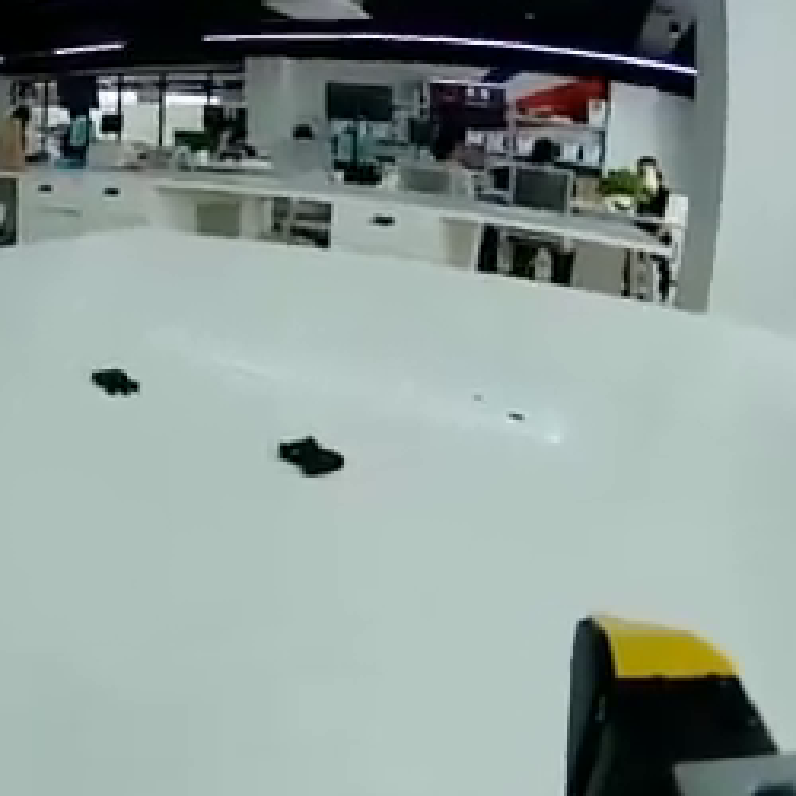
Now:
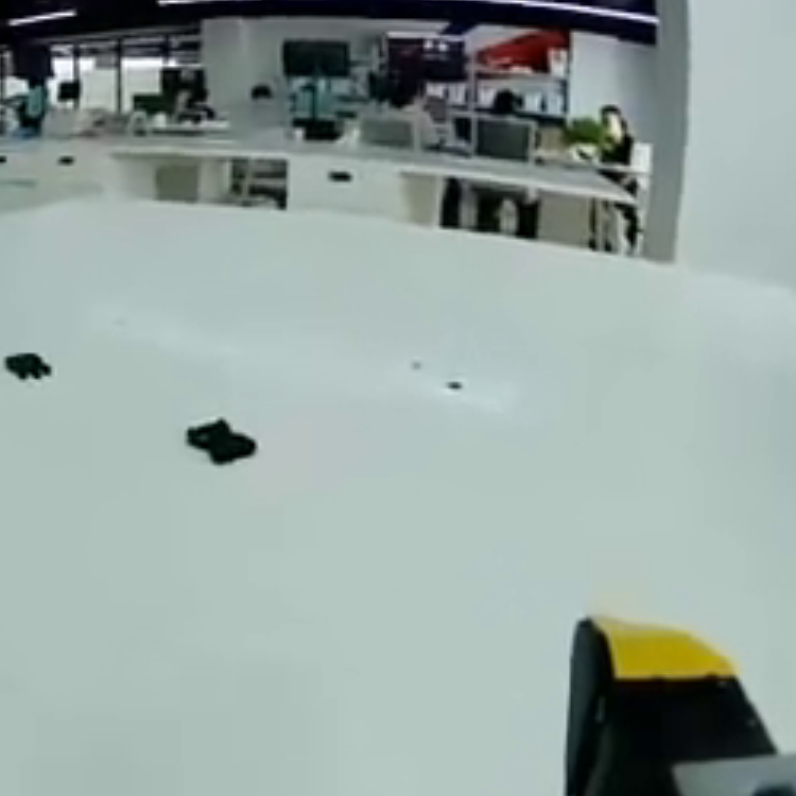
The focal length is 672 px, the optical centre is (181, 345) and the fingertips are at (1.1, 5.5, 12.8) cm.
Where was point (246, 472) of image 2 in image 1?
[320, 492]
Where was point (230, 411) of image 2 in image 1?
[314, 431]
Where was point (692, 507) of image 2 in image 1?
[724, 532]
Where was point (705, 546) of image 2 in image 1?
[733, 565]
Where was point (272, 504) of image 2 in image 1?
[333, 525]
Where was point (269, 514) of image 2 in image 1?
[327, 534]
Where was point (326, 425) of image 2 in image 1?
[397, 448]
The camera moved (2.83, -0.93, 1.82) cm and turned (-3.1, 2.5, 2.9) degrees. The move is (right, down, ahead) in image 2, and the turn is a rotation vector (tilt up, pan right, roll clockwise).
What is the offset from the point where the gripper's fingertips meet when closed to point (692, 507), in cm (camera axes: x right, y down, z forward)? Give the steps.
Same point in image 1: (724, 532)
Lens distortion: too large to triangulate
Depth by eye ≈ 22.8 cm
Right of the camera ≈ 22.7 cm
Down from the camera ≈ 7.2 cm
Offset = (right, down, depth) − fingertips = (22.7, 7.2, 22.8) − (1.1, 5.5, 12.8) = (21.6, 1.7, 10.0) cm
Between the fingers? no
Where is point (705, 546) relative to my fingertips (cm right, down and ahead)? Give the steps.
Same point in image 1: (733, 565)
Lens distortion: too large to triangulate
Depth by eye ≈ 20.1 cm
Right of the camera ≈ 21.2 cm
Down from the camera ≈ 8.1 cm
Offset = (right, down, depth) − fingertips = (21.2, 8.1, 20.1) − (1.1, 5.5, 12.8) = (20.1, 2.6, 7.3) cm
Between the fingers? no
